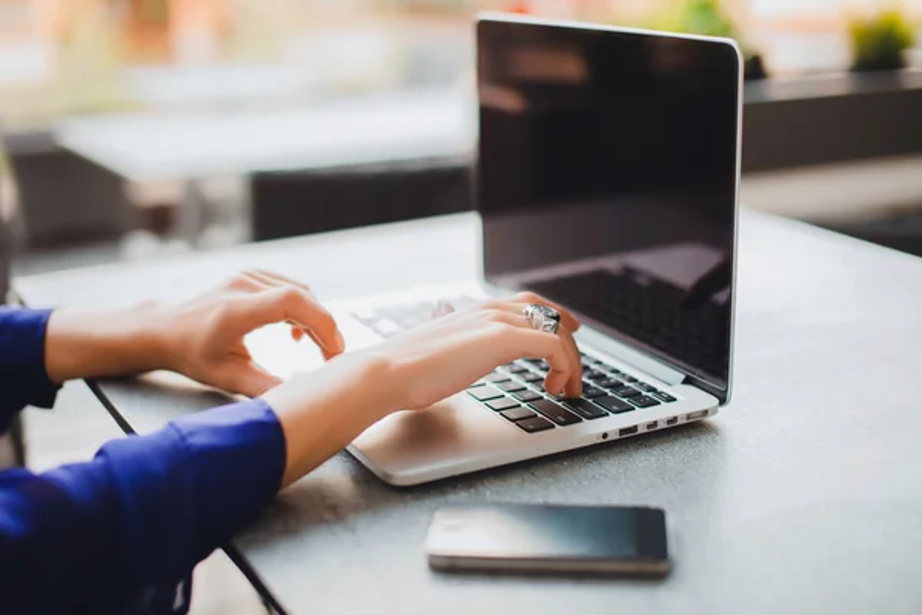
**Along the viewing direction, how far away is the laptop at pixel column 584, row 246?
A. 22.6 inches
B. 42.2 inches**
B. 42.2 inches

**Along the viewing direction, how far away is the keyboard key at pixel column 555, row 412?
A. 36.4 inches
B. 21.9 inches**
A. 36.4 inches

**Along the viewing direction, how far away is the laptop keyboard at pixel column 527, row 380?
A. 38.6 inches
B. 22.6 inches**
A. 38.6 inches

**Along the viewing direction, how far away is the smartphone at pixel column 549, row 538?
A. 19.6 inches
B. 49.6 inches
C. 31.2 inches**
C. 31.2 inches

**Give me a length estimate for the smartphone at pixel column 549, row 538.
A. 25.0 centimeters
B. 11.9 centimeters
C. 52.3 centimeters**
B. 11.9 centimeters

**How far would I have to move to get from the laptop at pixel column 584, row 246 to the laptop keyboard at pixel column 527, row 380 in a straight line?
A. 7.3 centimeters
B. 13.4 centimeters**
B. 13.4 centimeters

